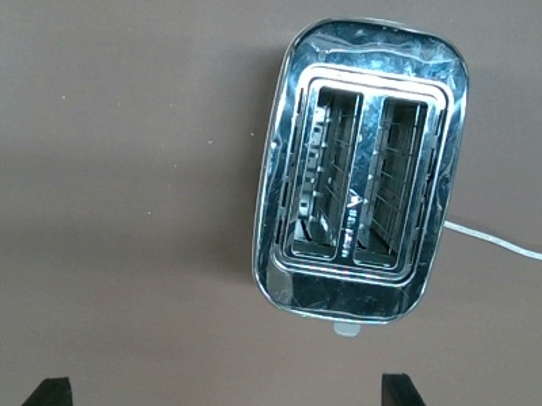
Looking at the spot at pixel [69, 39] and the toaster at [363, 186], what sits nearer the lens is the toaster at [363, 186].
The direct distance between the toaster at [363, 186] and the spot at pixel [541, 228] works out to 12.3 in.
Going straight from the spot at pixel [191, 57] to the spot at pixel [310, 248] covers 10.7 in.
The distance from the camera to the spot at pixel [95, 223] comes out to 24.2 in.
